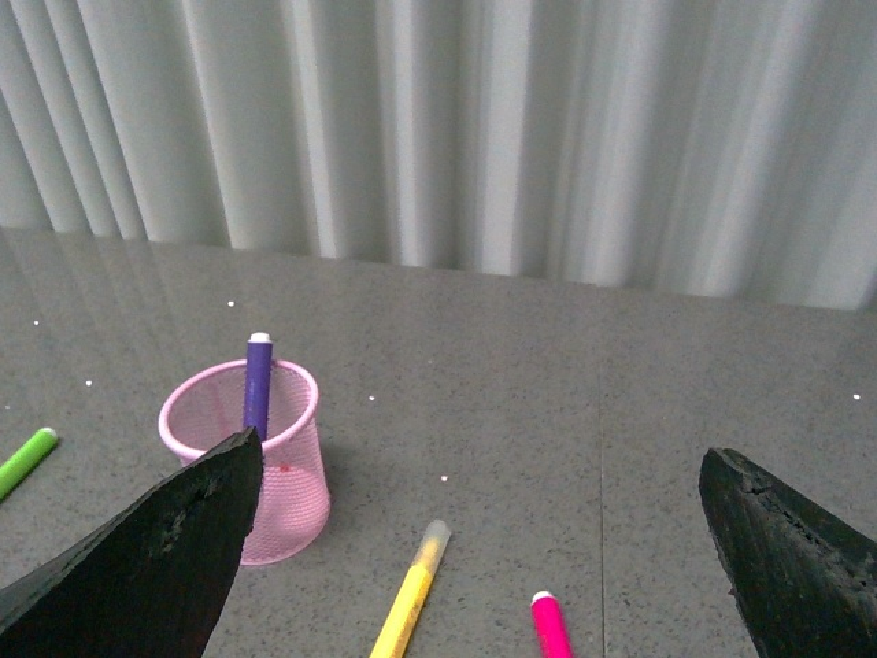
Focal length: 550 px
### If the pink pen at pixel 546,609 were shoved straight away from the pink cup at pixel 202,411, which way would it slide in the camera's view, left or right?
Right

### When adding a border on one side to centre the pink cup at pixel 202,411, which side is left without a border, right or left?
Right

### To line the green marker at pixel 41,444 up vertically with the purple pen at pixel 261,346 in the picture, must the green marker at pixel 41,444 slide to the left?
No

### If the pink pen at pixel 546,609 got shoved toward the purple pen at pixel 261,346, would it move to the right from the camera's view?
No

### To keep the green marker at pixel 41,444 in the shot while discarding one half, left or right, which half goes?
Right

